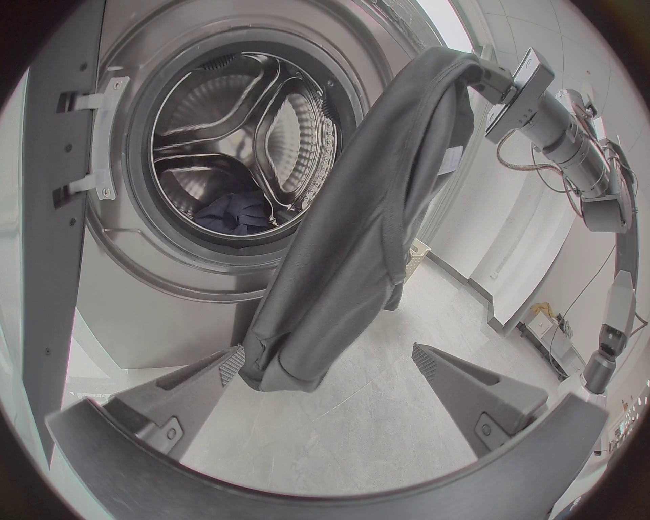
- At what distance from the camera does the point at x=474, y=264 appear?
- 175cm, roughly.
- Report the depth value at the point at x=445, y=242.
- Around 201cm.
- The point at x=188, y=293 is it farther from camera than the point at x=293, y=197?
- No
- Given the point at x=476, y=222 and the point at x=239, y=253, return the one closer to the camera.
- I'd say the point at x=239, y=253.
